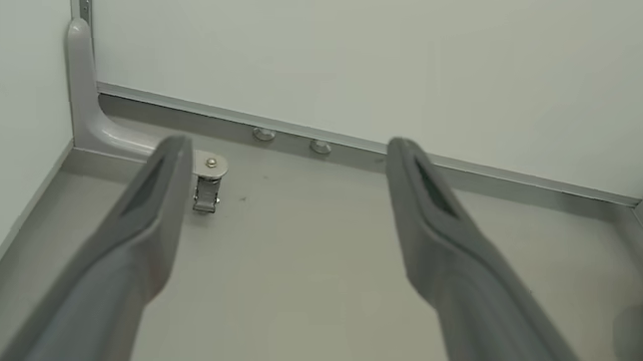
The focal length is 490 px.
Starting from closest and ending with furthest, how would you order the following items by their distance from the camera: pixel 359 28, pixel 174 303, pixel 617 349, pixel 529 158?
pixel 174 303, pixel 359 28, pixel 617 349, pixel 529 158

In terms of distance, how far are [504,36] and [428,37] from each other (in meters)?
0.100

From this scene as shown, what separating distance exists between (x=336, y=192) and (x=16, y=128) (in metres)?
0.481

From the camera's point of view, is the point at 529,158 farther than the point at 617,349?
Yes

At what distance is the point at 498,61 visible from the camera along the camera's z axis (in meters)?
0.684

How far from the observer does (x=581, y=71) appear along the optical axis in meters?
0.697

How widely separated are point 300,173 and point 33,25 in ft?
1.531

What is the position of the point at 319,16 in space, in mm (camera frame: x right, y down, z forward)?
(-2, -219, 632)

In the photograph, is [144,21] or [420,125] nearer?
[144,21]

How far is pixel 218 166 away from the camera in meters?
0.662

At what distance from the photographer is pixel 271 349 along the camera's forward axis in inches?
23.04

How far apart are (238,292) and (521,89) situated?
488mm

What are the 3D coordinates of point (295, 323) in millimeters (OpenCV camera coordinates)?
(-33, 174, 617)

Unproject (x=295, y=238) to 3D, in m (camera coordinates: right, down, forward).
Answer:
(-0.038, 0.083, 0.709)

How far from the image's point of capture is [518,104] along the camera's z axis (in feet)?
2.411

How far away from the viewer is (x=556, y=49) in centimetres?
67.2

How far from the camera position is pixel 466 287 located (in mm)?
77

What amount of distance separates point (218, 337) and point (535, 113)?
1.804ft

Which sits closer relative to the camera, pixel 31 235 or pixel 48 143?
pixel 48 143

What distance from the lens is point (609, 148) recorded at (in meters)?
0.795

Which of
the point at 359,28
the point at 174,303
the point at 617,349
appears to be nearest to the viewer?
the point at 174,303

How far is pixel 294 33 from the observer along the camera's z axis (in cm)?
64.9

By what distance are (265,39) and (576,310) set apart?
598mm
